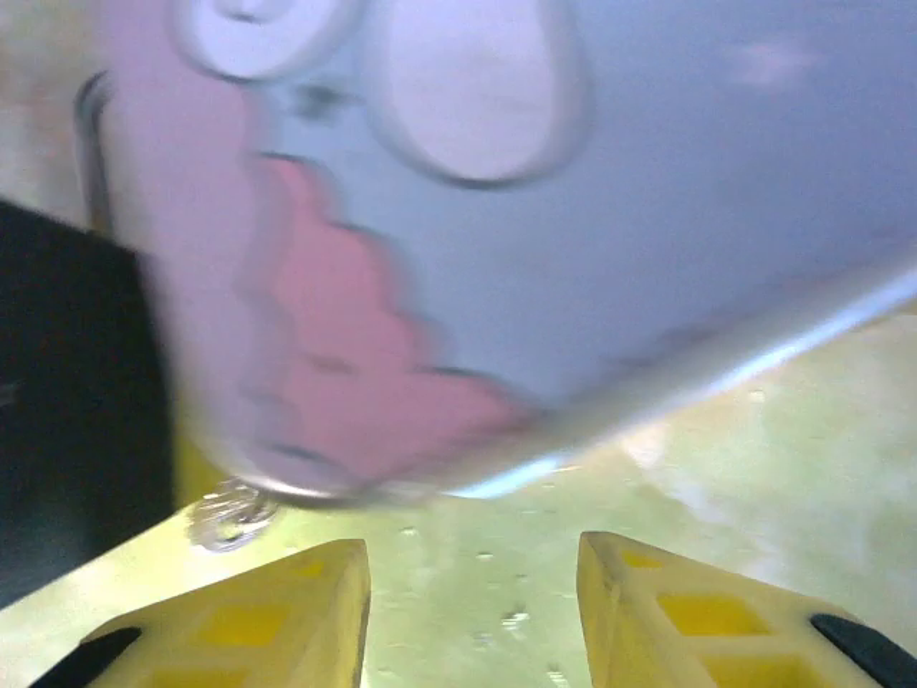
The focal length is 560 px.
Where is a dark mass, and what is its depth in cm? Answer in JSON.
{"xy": [58, 387], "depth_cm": 7.0}
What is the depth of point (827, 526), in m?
0.101
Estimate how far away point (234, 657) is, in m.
0.060
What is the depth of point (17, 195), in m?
0.167
